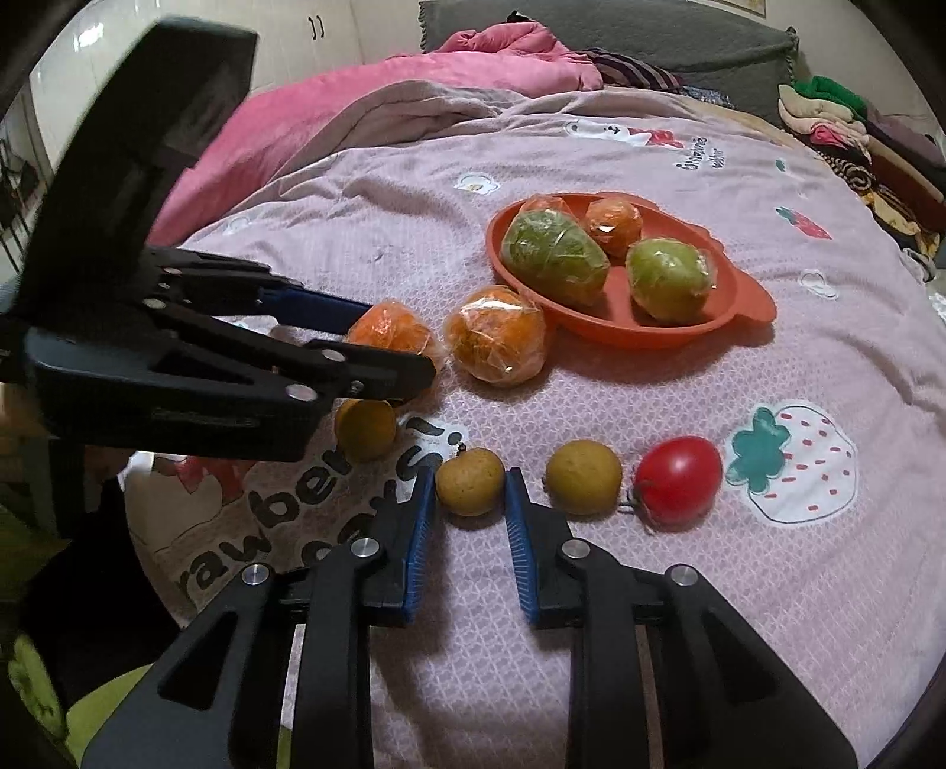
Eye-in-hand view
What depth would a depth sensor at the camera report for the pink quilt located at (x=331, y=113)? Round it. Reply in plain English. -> Looks like 34 centimetres.
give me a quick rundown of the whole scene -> Black grippers are working over a bed with a pale pink printed cover, where small round brown fruits, a shiny red fruit or tomato and orange fruits in clear wrap are laid out. An orange-red plate behind them holds more wrapped green and orange produce. A bright pink quilt, a grey headboard and a pile of folded fabrics are in the background.
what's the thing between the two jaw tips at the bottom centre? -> a small round brown fruit
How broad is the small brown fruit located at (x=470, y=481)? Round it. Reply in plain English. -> 2 centimetres, roughly.
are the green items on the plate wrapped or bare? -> They are wrapped in clear plastic.
